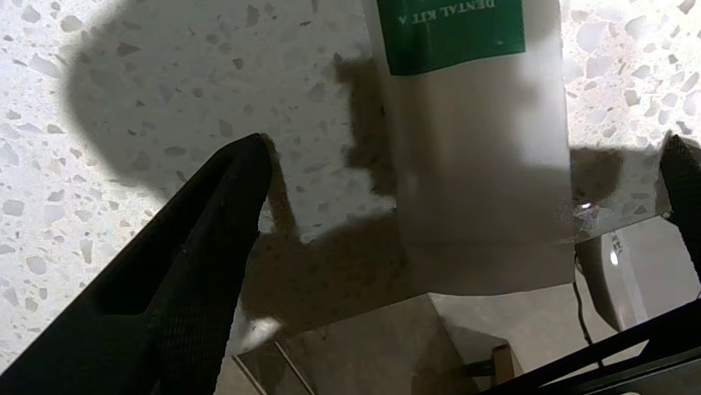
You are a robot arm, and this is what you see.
- Which is the more distant of the surface at [507, 209] and the surface at [1, 166]?
- The surface at [1, 166]
- Am I right that the surface at [551, 268] is closer to the camera than the surface at [65, 247], or not? Answer yes or no.
- Yes
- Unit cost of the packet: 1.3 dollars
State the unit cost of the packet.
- 1.3 dollars
- how far apart the dental kit packet at [465, 85] and the surface at [551, 268]
- 5.1 cm
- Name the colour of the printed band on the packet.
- The printed band is green.
- The surface at [244, 371] vs the dental kit packet at [465, 85]: is the first one nearer the camera? Answer yes or no.
- No
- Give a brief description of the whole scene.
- A pale packet with a printed band lies at the edge of a speckled counter, between two black gripper fingers. Dark shadows fall across the surface, and the floor and a few partly visible objects can be seen below the edge.
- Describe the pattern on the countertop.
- It is pale with scattered grey and brownish speckles, like terrazzo.
